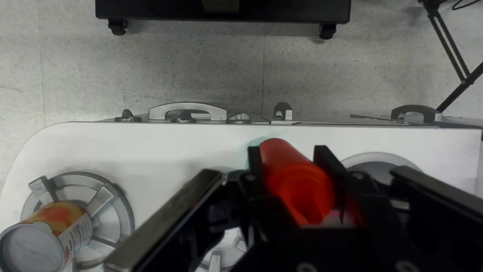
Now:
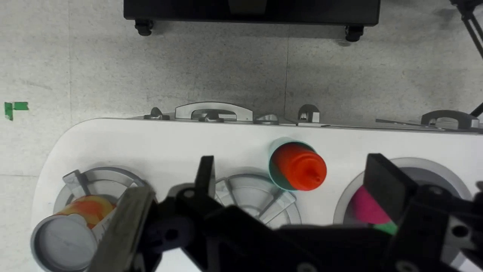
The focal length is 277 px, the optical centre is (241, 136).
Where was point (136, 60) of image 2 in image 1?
[110, 60]
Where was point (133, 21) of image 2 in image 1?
[105, 20]
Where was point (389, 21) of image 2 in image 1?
[361, 19]
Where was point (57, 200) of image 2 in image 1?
[24, 207]
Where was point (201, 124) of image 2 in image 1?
[172, 125]
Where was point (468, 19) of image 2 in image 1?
[434, 17]
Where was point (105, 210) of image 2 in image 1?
[74, 216]
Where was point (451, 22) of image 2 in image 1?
[418, 20]
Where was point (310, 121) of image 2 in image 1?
[283, 118]
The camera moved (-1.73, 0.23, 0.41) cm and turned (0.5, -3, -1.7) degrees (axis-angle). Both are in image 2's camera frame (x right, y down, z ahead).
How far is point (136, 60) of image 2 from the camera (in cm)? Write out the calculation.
Same point in image 1: (110, 60)
Lens distortion: small
Without the rotation = (110, 60) rotated by (-0.5, 3, 1.7) degrees = (130, 61)
Parallax in x = 130 - 136 = -6 px, too small to triangulate
Estimated depth: about 79.0 cm
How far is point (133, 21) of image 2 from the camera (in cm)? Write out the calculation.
Same point in image 1: (105, 20)
Lens distortion: small
Without the rotation = (105, 20) rotated by (-0.5, 3, 1.7) degrees = (126, 22)
Parallax in x = 126 - 133 = -7 px, too small to triangulate
Estimated depth: about 77.9 cm
